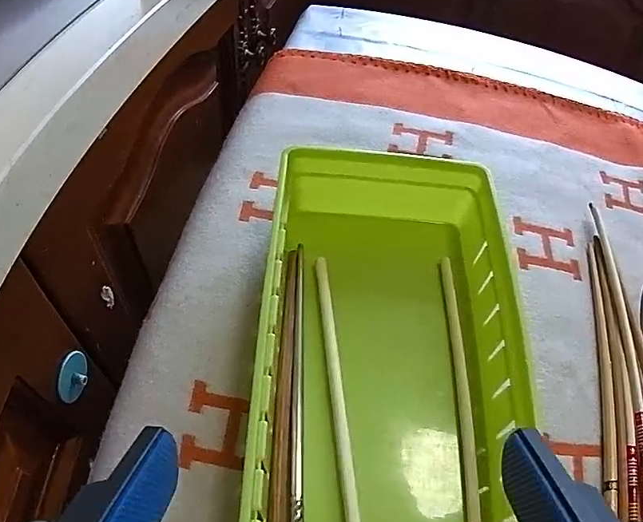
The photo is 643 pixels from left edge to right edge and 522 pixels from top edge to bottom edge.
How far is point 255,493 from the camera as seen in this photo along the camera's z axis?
168mm

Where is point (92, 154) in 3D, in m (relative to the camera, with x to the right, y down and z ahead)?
(-0.143, -0.069, 0.280)

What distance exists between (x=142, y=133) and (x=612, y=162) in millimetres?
388

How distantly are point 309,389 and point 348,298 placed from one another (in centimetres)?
5.7

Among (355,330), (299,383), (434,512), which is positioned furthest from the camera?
(355,330)

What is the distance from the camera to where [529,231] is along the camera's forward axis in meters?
0.306

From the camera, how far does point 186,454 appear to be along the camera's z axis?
207 millimetres

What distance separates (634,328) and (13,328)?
359mm

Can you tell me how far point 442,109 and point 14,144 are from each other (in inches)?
12.34

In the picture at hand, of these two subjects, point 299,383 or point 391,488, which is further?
point 299,383

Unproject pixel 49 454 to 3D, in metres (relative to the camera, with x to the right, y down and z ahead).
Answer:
(-0.191, 0.130, 0.285)

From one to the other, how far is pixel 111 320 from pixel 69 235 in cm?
9.3

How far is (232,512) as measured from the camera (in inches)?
7.60

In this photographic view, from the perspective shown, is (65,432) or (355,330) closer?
(355,330)

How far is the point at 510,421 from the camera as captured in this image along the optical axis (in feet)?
0.645

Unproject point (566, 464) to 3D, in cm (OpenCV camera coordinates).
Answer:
(12.5, 10.1, 21.1)

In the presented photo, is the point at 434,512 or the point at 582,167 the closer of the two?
the point at 434,512

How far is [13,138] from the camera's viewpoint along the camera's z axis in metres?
0.195

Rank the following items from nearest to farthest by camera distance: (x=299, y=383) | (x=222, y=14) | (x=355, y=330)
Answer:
(x=299, y=383) < (x=355, y=330) < (x=222, y=14)

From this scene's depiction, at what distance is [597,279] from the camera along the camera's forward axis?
280 mm

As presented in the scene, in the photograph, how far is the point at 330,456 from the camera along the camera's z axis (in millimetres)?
210

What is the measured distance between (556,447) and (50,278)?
0.979 ft

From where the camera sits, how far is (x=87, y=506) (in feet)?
0.254
